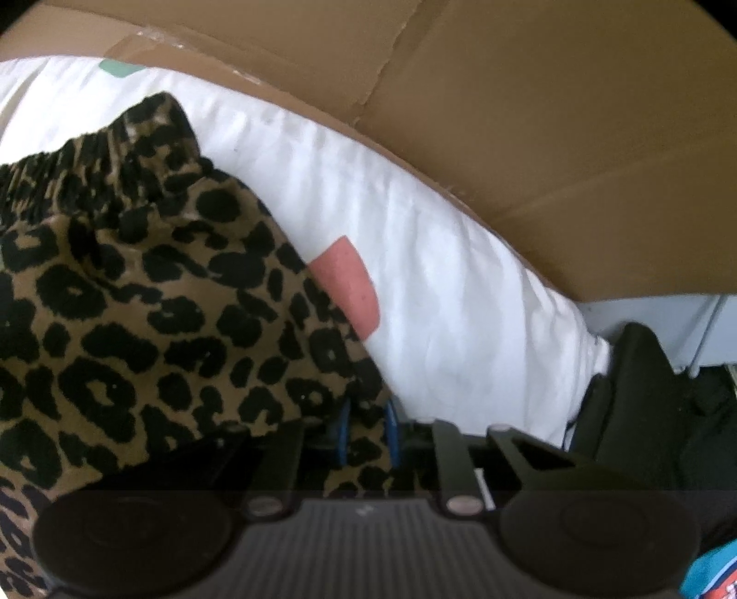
point (292, 483) range from camera: 3 in
depth of point (356, 229): 7 in
pixel of the leopard-print garment: (138, 300)
